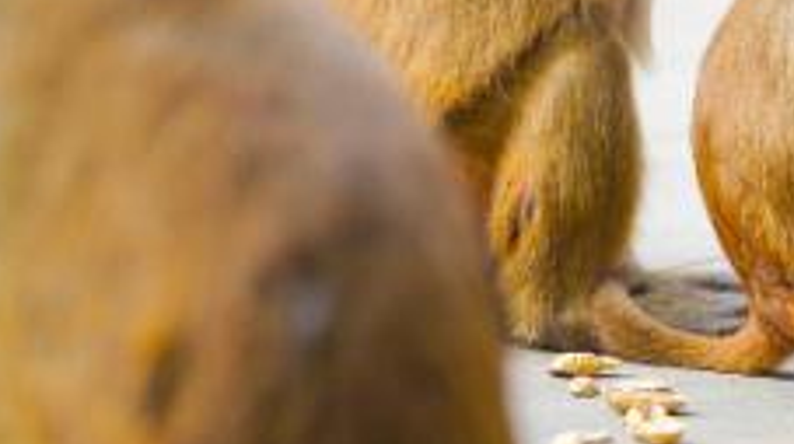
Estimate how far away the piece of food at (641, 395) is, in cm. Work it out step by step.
Edges: (604, 398), (685, 398)
Real size ≈ 9.0 cm
Size in pixels = 685 - 604 = 81 px
Focal length ≈ 3450 px
Depth = focal length × real size / size in pixels = 3450 × 9.0 / 81 = 383.3 cm
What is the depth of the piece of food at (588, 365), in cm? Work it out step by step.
Edges: (546, 367), (620, 362)
Real size ≈ 8.6 cm
Size in pixels = √((620 - 546)² + (367 - 362)²) = 74 px
Depth = focal length × real size / size in pixels = 3450 × 8.6 / 74 = 400.9 cm
